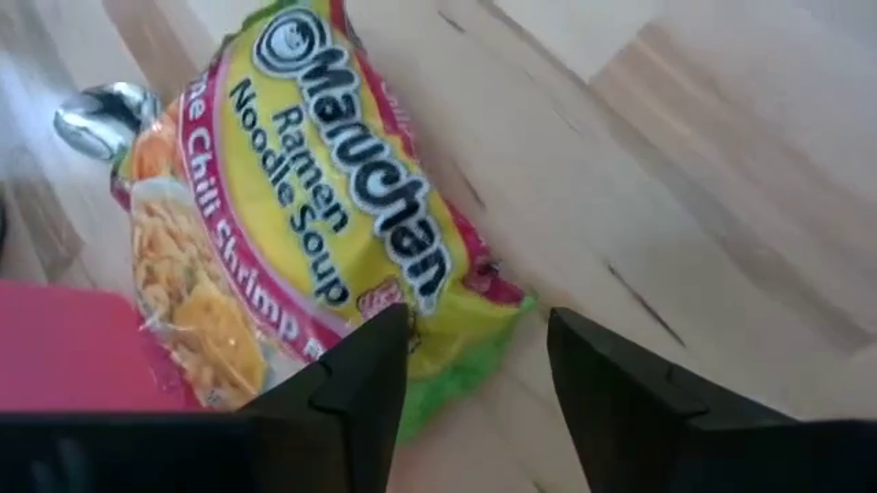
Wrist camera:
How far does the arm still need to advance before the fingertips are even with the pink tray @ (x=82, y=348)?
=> 5.5 cm
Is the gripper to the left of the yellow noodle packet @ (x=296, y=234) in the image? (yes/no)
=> No
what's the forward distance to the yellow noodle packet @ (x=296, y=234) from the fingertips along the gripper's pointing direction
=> 1.6 cm
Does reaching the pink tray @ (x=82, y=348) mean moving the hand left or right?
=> Left
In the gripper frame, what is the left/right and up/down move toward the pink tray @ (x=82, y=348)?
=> 15.3 cm left and 4.4 cm down
